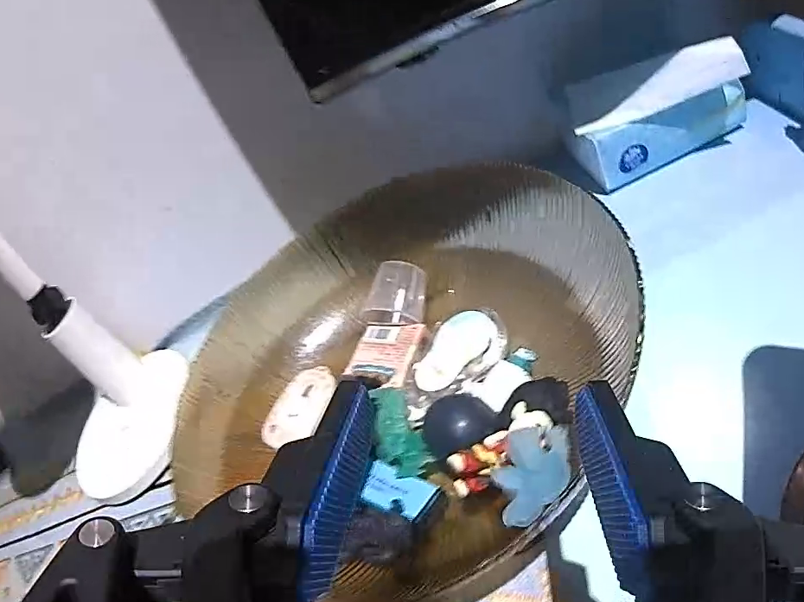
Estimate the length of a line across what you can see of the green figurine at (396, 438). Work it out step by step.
Real span ≈ 4.9 cm
Endpoints: (375, 388), (413, 476)
Apparent span = √((413 − 375)² + (476 − 388)²) = 96 px
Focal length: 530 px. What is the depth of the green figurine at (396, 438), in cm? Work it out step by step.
Depth = focal length × real span ÷ apparent span = 530 × 4.9 ÷ 96 = 27.1 cm
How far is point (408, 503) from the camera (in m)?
0.237
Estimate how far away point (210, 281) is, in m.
0.439
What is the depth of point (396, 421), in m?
0.255
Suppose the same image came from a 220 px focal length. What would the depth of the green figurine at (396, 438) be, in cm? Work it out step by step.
Depth = focal length × real span ÷ apparent span = 220 × 4.9 ÷ 96 = 11.2 cm
